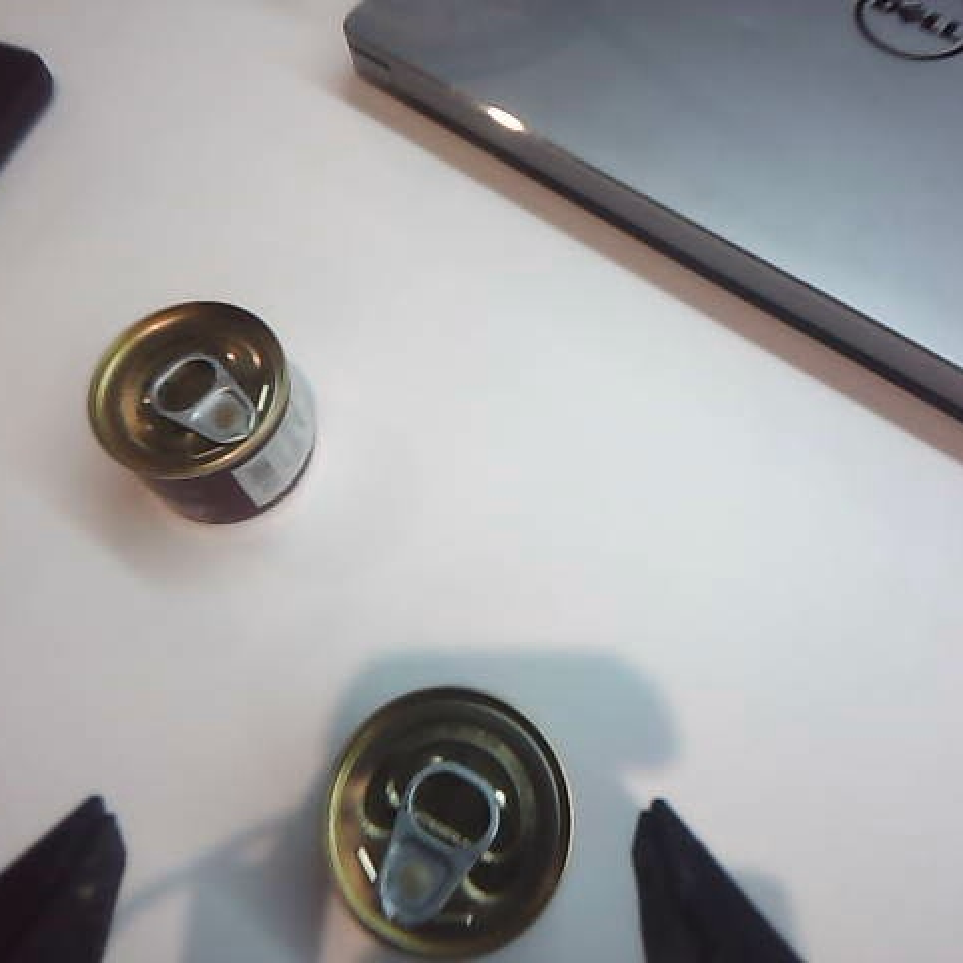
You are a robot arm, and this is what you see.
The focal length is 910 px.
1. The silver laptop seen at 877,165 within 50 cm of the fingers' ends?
Yes.
